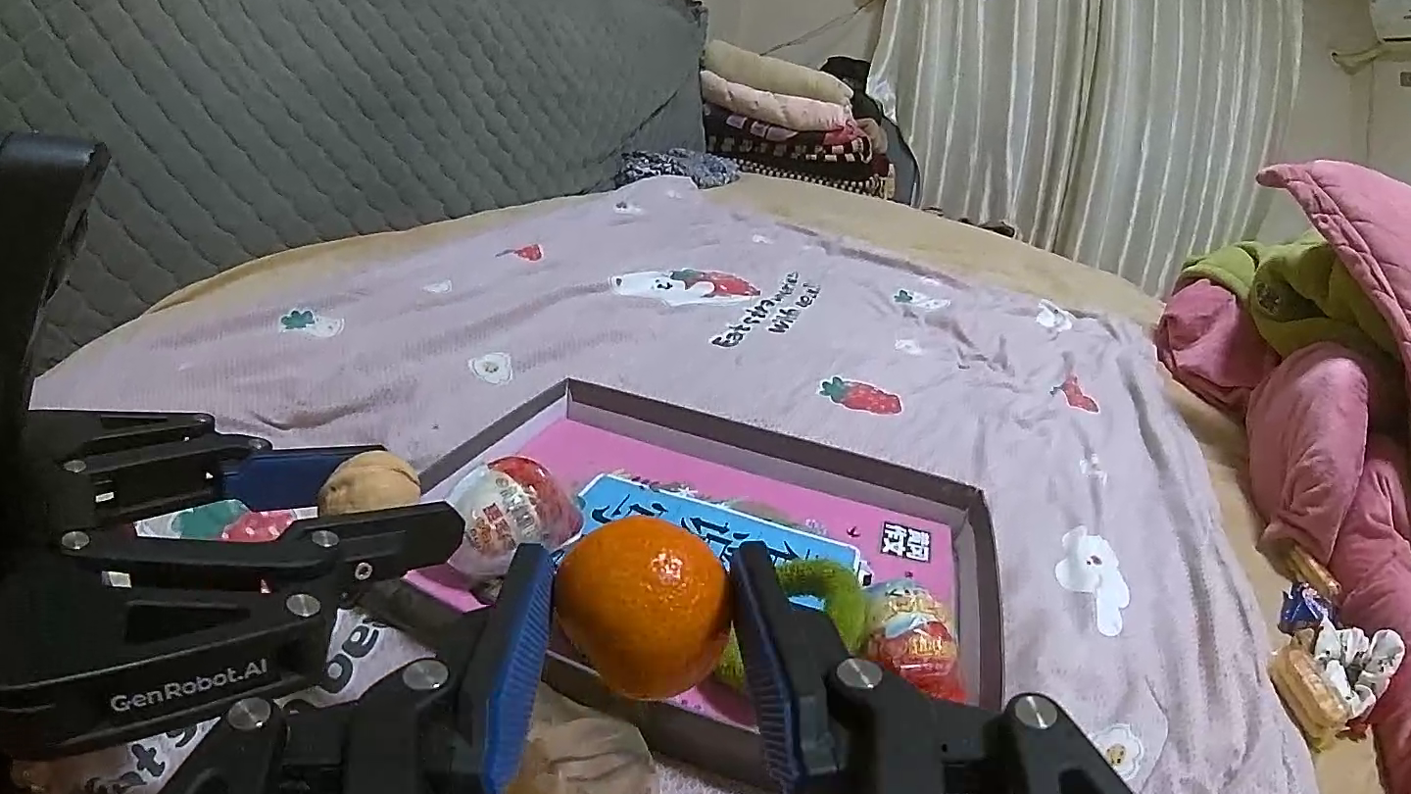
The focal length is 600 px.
The grey quilted headboard at 283,74 is where the orange at 642,597 needs to go. Does it have to move closer to the camera or farther from the camera?

farther

Is the orange at 642,597 too wide for a 0.042 meters grip? Return a boolean.

false

quick one: does the grey quilted headboard at 283,74 move right or left to get to the orange at 642,597?

right

To place the orange at 642,597 at the grey quilted headboard at 283,74, would a person move it down or up in the picture?

up

